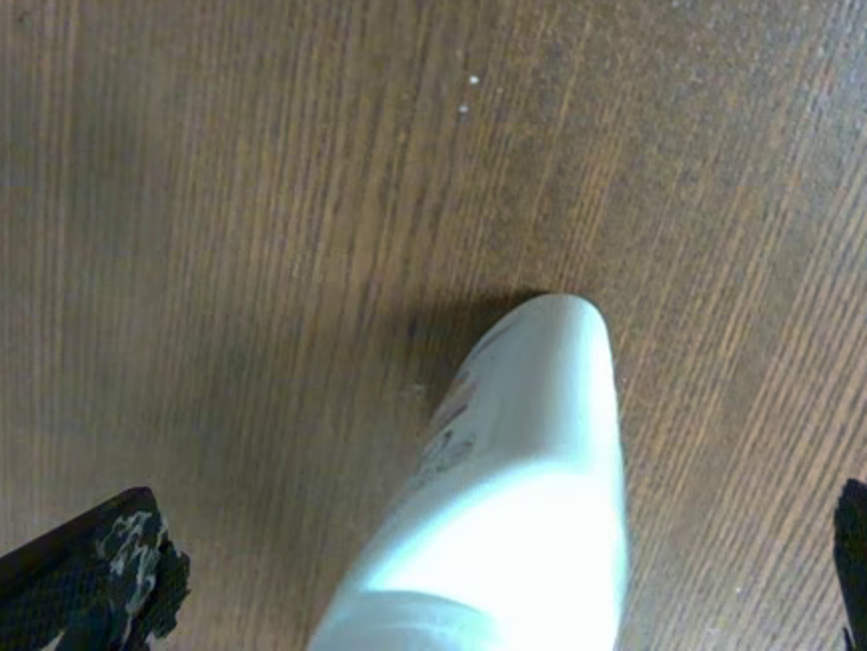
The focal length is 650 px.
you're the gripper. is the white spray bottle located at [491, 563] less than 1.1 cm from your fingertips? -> Nope
